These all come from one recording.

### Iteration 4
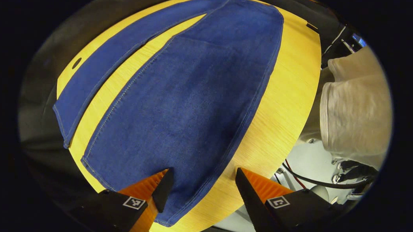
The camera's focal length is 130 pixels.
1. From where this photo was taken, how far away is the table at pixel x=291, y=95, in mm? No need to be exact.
161 mm
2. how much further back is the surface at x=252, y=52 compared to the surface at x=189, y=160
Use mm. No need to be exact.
40 mm
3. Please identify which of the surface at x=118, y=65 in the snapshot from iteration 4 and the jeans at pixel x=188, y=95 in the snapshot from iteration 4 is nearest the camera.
the jeans at pixel x=188, y=95 in the snapshot from iteration 4

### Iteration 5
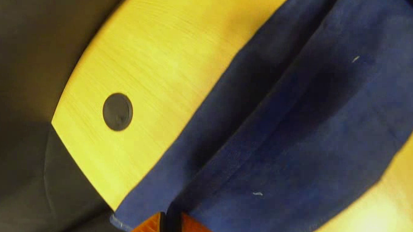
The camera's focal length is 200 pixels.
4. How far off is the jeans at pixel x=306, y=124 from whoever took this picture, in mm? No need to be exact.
159 mm

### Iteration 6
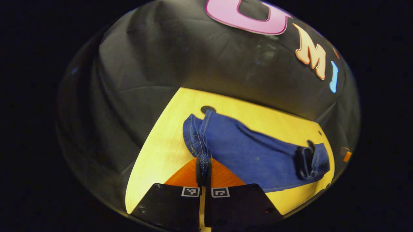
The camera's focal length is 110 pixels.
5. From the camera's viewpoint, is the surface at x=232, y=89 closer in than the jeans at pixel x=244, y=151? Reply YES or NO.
NO

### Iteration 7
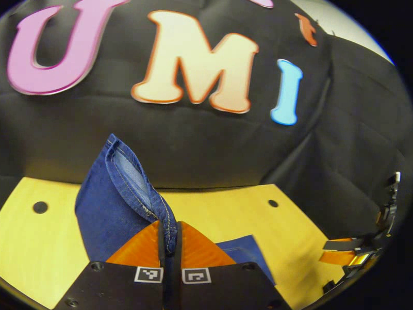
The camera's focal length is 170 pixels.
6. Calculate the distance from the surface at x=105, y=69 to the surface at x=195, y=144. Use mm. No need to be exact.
325 mm
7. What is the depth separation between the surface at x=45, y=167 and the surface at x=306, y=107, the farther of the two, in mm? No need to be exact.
262 mm
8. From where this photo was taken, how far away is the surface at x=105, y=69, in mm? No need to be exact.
263 mm
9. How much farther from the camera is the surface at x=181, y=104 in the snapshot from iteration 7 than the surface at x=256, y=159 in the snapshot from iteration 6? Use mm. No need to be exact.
182 mm
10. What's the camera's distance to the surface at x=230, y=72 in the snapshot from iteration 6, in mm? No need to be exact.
339 mm
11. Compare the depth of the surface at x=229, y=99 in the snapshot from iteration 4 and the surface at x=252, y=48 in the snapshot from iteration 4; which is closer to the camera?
the surface at x=229, y=99 in the snapshot from iteration 4
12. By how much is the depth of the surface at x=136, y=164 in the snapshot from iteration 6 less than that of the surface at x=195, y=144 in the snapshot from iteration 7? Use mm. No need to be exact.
304 mm
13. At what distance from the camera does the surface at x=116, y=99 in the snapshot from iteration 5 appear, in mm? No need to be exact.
217 mm
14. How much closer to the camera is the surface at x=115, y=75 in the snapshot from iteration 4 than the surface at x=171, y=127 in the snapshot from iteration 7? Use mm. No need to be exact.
218 mm
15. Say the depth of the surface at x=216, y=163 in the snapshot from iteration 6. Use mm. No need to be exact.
122 mm
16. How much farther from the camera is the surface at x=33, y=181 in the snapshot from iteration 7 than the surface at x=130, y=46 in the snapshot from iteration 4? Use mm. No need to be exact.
110 mm
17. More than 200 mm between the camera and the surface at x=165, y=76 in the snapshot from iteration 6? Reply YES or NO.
YES
